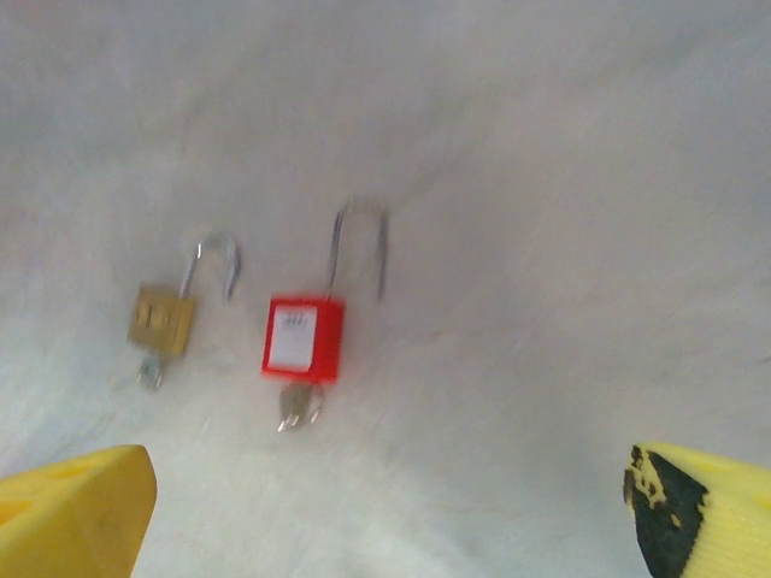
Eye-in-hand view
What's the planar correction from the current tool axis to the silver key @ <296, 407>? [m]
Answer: left 0.049 m, down 0.106 m
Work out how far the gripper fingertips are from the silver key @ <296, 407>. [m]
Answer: ~0.185 m
